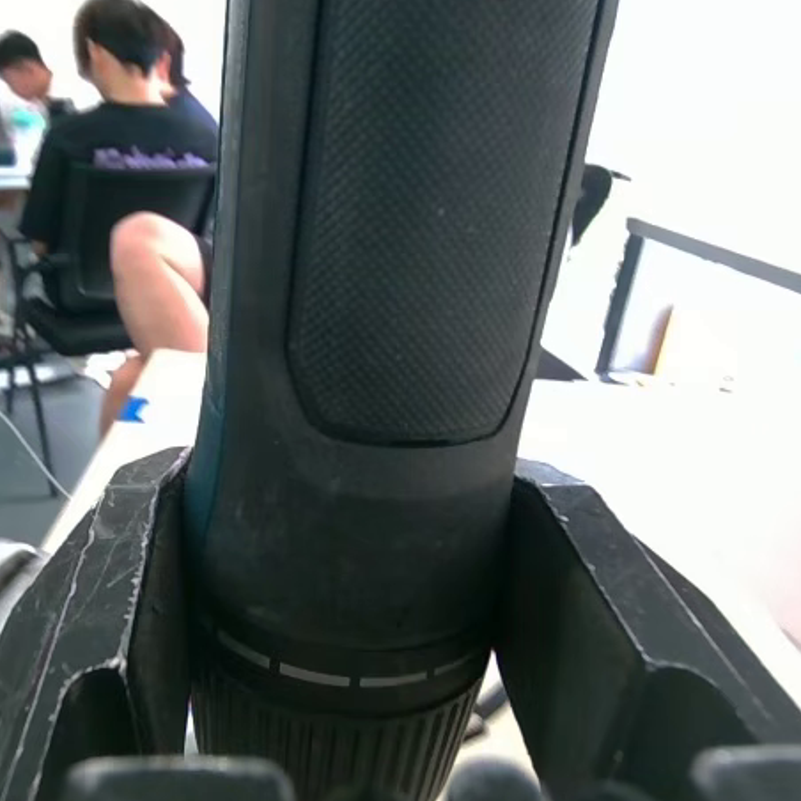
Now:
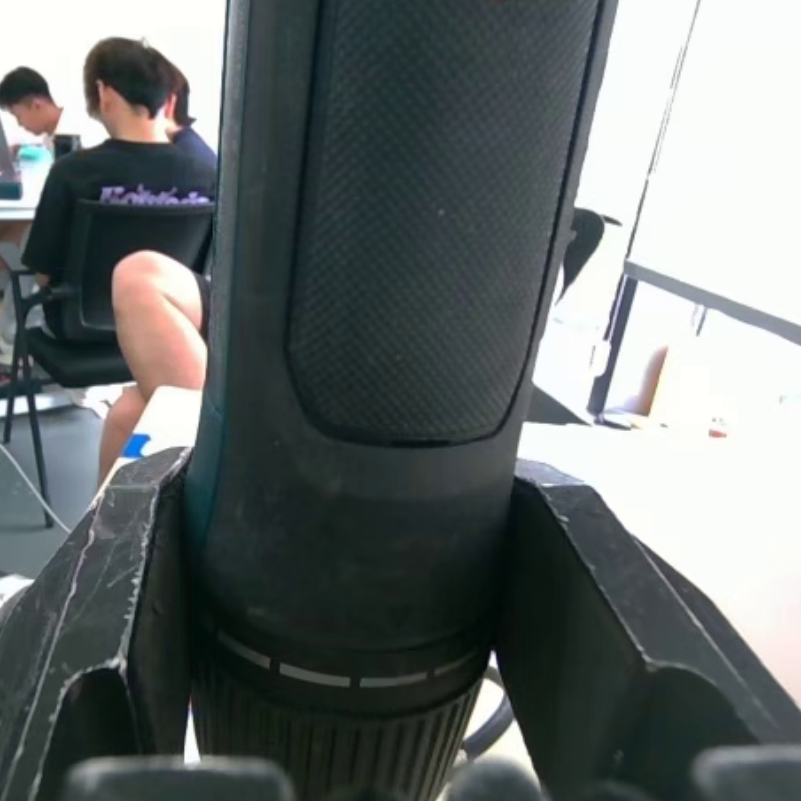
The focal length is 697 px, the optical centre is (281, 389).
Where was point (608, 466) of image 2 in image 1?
[612, 428]
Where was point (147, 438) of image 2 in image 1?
[145, 402]
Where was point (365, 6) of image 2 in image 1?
on the gripper
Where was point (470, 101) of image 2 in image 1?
on the gripper
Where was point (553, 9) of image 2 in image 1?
on the gripper
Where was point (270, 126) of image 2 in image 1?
on the gripper
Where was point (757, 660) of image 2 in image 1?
on the gripper
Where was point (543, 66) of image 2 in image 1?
on the gripper
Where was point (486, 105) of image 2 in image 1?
on the gripper
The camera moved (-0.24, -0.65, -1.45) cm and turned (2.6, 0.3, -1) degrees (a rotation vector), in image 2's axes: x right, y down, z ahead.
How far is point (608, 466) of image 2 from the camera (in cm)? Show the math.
In image 1: (612, 428)
Lens distortion: small
Corrected for the turn = (612, 428) rotated by (-2.6, -0.3, 1) degrees = (608, 465)
Shift in y = 465 - 466 = -1 px, too small to triangulate
Depth by eye ~ 62.4 cm
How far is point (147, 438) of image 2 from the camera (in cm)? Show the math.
In image 1: (145, 402)
Lens distortion: small
Corrected for the turn = (145, 402) rotated by (-2.6, -0.3, 1) degrees = (140, 431)
Shift in x = 140 - 147 = -7 px, too small to triangulate
Depth by eye ~ 64.1 cm
